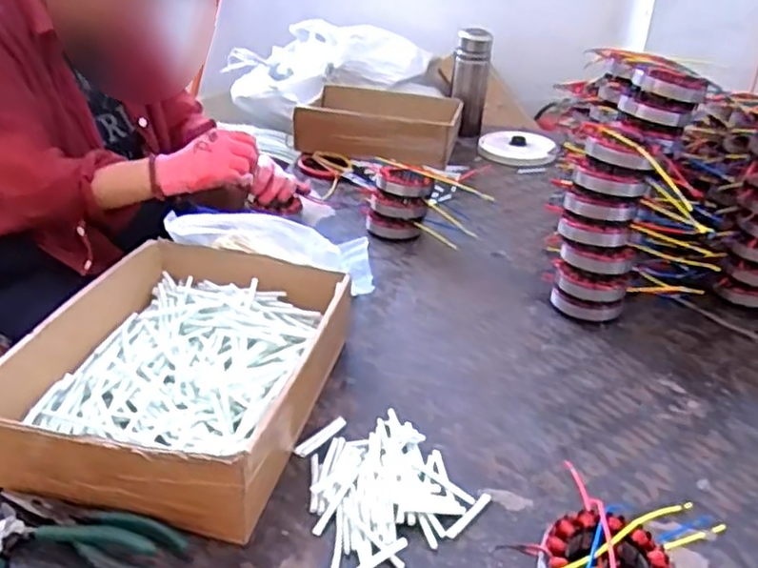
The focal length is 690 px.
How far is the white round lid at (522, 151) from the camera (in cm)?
142.9
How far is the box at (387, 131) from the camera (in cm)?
138.3
